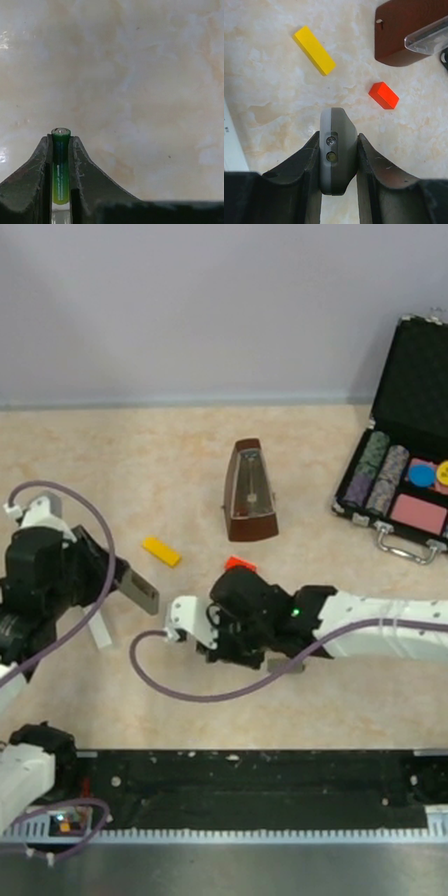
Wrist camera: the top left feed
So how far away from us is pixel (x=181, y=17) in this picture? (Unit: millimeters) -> approximately 196 mm
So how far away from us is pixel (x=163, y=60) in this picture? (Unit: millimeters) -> approximately 200 mm
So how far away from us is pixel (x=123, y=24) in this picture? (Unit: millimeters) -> approximately 187 mm
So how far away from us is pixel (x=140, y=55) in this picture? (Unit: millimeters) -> approximately 195 mm
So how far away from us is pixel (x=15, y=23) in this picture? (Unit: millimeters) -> approximately 169 mm
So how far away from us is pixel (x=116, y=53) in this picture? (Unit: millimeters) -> approximately 190 mm
